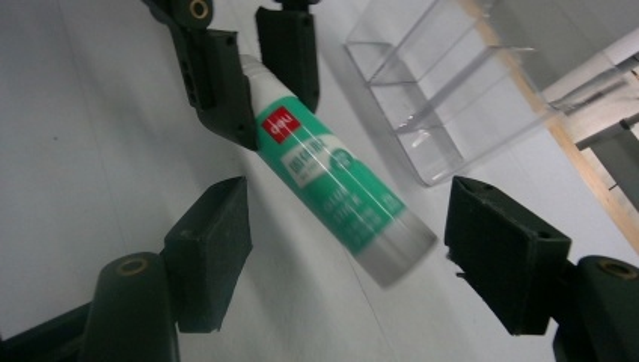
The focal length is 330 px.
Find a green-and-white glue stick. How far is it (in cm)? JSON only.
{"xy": [386, 237], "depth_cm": 9.9}
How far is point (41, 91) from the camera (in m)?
0.14
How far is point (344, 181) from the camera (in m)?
0.10
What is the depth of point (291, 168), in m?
0.11
